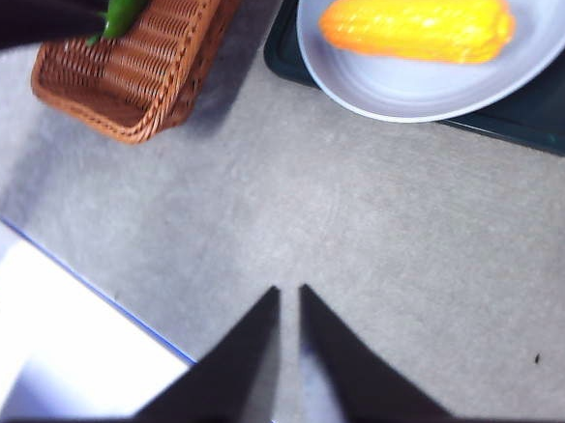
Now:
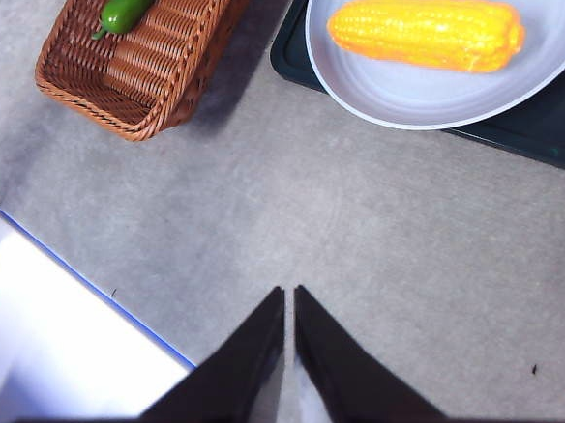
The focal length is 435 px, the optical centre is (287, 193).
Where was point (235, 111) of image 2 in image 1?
[231, 111]
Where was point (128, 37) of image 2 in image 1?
[122, 41]
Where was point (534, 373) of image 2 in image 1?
[537, 362]
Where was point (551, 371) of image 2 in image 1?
[554, 360]
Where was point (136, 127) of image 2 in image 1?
[133, 131]
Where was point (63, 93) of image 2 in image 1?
[59, 99]
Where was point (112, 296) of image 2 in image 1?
[116, 298]
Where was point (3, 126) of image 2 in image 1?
[2, 135]
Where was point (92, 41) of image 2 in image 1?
[86, 47]
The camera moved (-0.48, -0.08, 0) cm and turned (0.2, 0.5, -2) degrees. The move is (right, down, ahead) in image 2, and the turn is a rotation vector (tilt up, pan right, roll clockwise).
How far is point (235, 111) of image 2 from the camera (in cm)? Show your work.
Same point in image 1: (231, 111)
Lens distortion: small
Without the rotation = (231, 111) rotated by (-0.2, -0.5, 2) degrees = (230, 111)
Disparity in x = 230 − 235 = -5 px, too small to triangulate
Estimated depth ≈ 39.9 cm
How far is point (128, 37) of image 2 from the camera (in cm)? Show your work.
Same point in image 1: (122, 41)
Lens distortion: small
Without the rotation = (122, 41) rotated by (-0.2, -0.5, 2) degrees = (123, 36)
Disparity in x = 123 − 128 = -5 px, too small to triangulate
Estimated depth ≈ 47.0 cm
